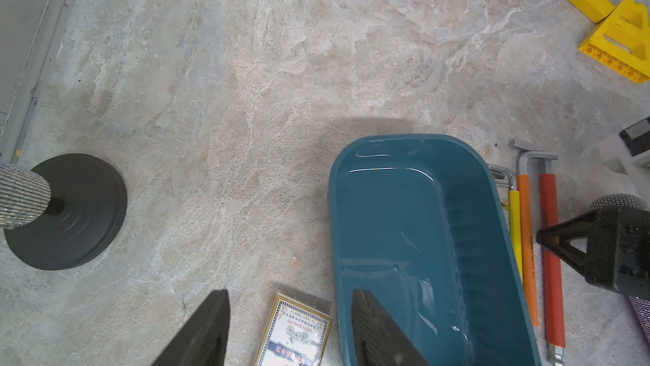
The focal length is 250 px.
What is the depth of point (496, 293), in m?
0.239
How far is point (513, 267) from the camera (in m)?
0.225
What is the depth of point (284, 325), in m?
0.239
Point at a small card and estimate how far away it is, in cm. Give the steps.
Pixel: (298, 327)
Endpoints: (264, 332), (323, 351)
Size in the image = √((323 - 264)² + (351 - 332)²) = 62 px
Real size ≈ 5.7 cm
Depth = focal length · real size / size in the image = 250 · 5.7 / 62 = 23.0 cm
